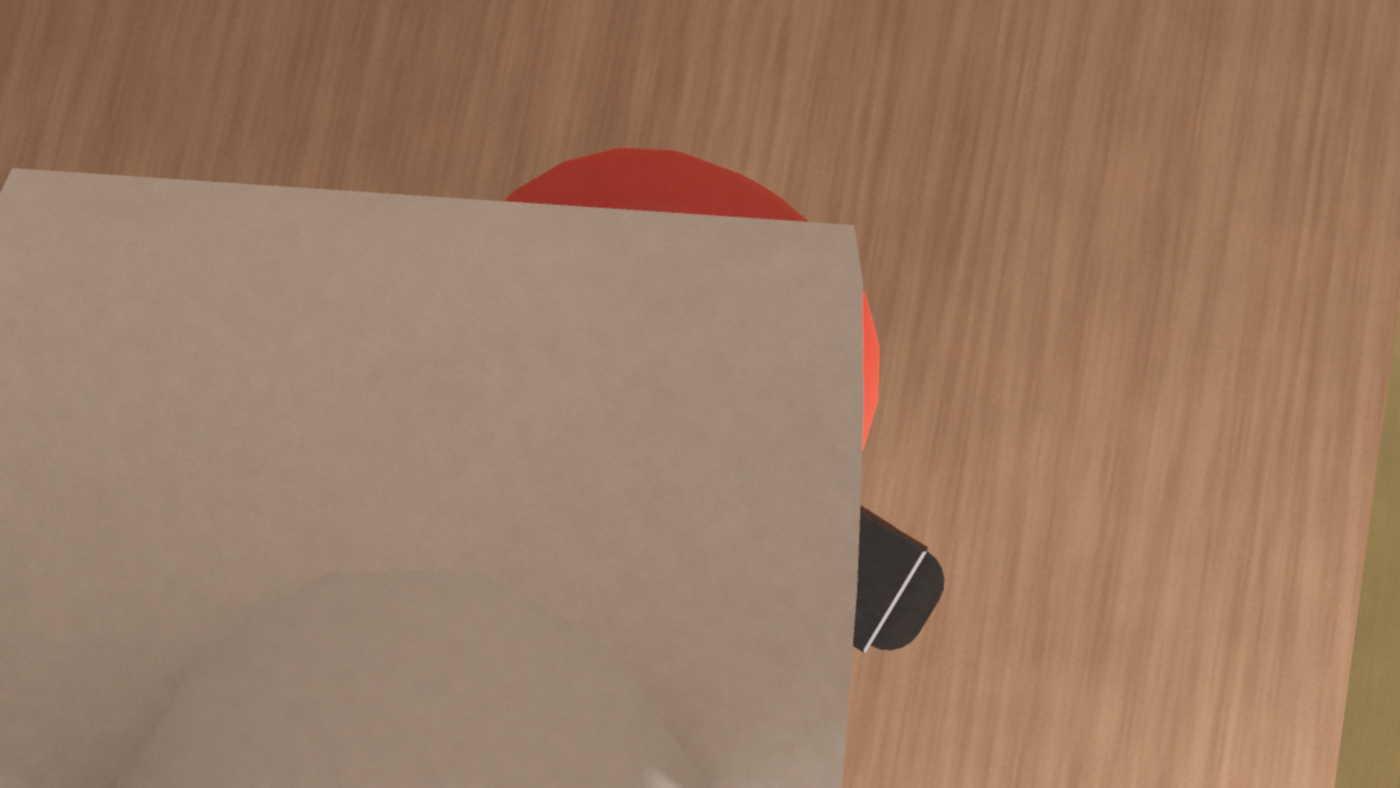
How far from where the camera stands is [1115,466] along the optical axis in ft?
3.551

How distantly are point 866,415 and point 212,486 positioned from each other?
11.54 inches

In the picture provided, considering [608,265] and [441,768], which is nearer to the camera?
[441,768]

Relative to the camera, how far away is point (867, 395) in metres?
0.752

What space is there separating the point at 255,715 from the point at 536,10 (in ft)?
2.189

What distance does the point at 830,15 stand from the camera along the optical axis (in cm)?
111.9

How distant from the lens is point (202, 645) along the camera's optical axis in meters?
0.472

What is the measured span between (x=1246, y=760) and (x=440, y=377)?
2.006 feet

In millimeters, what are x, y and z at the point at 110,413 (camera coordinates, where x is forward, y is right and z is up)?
(475, -68, -2)

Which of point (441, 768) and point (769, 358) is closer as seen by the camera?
point (441, 768)

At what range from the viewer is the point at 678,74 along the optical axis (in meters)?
1.111

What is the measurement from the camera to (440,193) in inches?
43.14

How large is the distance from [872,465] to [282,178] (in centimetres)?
17.3

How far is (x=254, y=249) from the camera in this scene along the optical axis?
49.2 cm

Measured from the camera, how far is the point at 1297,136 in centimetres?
111.5

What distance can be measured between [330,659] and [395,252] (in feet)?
0.184

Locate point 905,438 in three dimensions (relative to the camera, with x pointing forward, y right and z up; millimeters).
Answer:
(1081, 54, -12)

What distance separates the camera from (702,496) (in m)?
0.476

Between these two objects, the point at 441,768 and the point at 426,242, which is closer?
the point at 441,768

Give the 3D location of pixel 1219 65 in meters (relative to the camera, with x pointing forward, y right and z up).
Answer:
(1.121, 0.141, 0.089)

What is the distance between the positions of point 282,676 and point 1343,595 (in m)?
0.647
